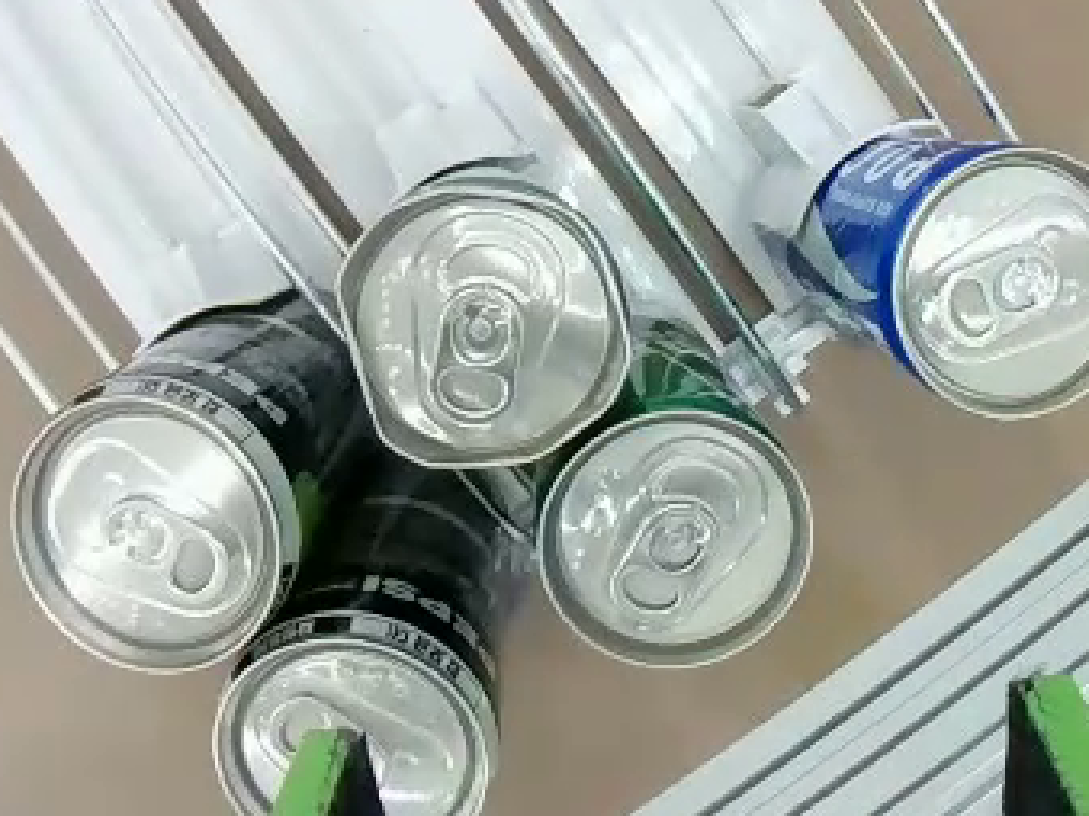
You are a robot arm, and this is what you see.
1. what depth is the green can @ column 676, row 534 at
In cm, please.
approx. 21.1 centimeters
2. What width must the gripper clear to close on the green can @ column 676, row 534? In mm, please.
approx. 50 millimeters
